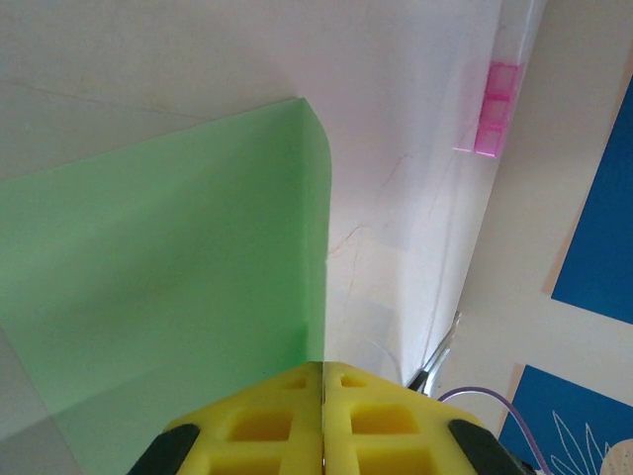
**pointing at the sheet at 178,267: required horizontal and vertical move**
left 4.0 cm; up 1.8 cm

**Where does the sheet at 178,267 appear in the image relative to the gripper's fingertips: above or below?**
above

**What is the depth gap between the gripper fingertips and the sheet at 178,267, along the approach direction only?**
about 2.3 cm

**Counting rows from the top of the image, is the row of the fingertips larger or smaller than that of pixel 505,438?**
smaller

